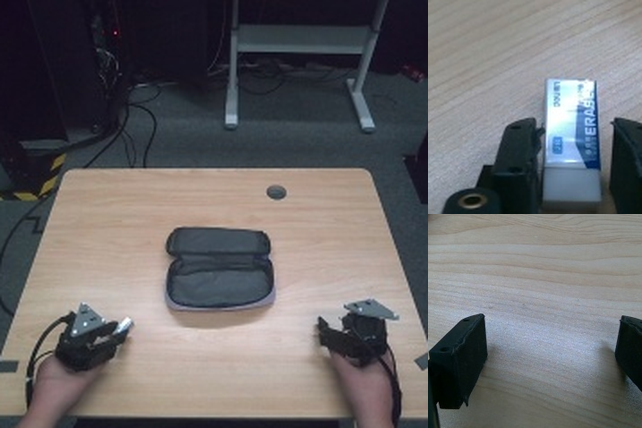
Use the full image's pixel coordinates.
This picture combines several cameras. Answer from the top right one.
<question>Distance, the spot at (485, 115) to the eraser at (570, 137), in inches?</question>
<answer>About 1.6 in</answer>
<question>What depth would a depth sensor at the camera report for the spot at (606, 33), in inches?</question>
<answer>About 5.7 in</answer>
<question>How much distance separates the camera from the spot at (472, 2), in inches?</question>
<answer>About 6.1 in</answer>
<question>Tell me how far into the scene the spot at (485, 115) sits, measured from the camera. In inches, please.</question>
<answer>About 4.9 in</answer>
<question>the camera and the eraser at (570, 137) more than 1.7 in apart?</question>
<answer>Yes</answer>
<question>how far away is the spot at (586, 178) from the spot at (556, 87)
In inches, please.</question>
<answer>About 1.1 in</answer>
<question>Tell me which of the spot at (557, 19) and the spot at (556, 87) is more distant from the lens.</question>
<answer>The spot at (557, 19)</answer>
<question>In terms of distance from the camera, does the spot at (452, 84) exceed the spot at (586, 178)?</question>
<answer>Yes</answer>
